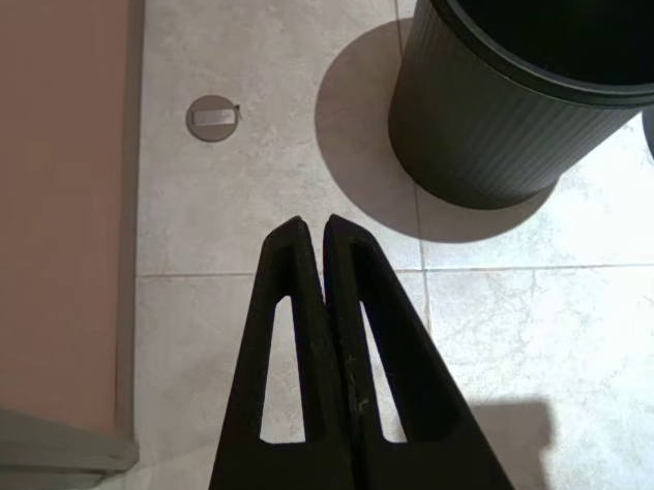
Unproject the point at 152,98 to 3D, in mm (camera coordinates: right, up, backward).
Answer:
(-212, 176, -797)

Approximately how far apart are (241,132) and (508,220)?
32.1 cm

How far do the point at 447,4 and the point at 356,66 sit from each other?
359 millimetres

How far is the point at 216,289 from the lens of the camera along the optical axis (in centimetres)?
71.1

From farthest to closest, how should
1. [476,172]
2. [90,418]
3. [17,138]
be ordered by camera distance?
[476,172] → [90,418] → [17,138]

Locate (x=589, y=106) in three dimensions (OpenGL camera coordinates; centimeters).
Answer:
(18.4, 9.8, -50.0)

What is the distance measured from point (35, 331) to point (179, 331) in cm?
29.4

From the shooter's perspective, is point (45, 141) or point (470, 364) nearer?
point (45, 141)

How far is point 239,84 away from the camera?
81.8 centimetres

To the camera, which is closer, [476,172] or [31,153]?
[31,153]

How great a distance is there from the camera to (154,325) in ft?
2.27

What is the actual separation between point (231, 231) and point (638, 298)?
0.44 m

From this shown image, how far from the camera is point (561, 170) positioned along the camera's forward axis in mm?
660

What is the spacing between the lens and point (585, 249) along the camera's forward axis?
769mm

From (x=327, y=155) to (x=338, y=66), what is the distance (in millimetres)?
128

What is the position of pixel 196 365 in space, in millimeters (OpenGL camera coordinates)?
(-137, -125, -681)

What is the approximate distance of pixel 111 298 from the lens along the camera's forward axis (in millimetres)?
599

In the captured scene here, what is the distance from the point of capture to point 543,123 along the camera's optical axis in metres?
0.54

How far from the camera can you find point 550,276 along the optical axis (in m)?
0.75

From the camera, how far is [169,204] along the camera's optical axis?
74.5cm

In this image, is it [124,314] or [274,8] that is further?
[274,8]

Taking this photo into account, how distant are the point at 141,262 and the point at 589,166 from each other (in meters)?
0.53

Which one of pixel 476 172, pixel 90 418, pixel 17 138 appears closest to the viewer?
pixel 17 138
